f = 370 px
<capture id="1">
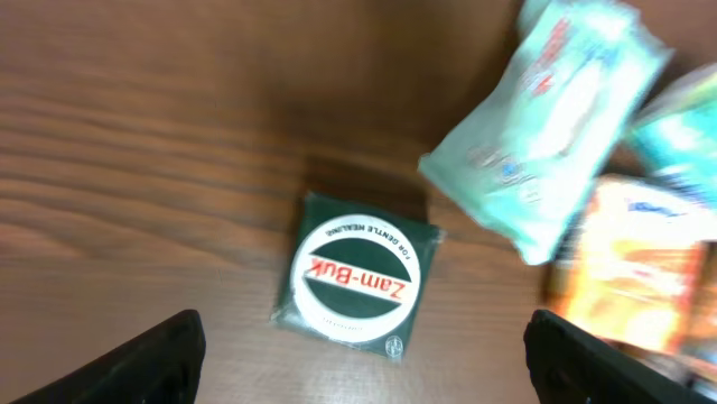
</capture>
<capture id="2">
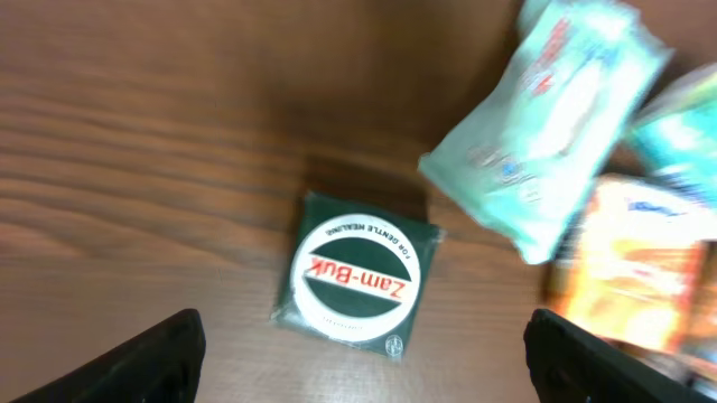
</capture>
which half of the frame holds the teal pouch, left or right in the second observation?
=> right
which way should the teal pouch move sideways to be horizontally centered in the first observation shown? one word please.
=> left
